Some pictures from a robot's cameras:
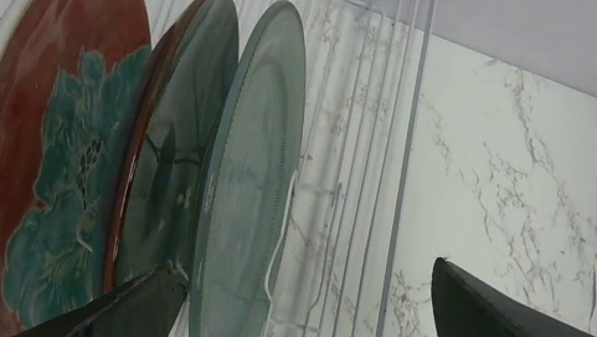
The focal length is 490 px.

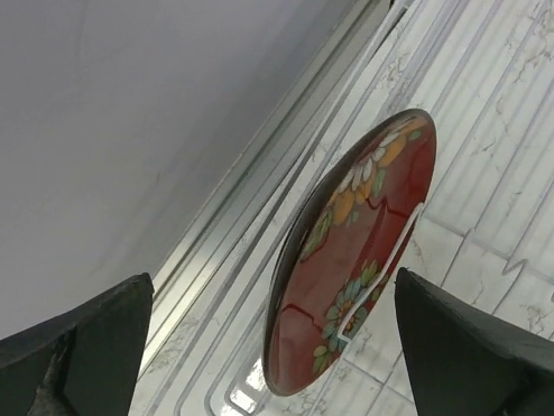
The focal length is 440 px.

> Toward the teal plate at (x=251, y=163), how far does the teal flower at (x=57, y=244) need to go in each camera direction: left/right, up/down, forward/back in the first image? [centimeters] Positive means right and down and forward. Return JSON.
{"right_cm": 11.6, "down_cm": -4.4, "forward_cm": -2.7}
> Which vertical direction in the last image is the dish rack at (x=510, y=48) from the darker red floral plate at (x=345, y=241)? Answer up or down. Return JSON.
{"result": "up"}
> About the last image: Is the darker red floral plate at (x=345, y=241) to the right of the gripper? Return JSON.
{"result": true}
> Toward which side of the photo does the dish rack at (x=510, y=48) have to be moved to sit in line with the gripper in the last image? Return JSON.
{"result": "left"}
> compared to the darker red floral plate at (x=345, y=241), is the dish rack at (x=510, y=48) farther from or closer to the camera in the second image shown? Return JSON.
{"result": "farther"}
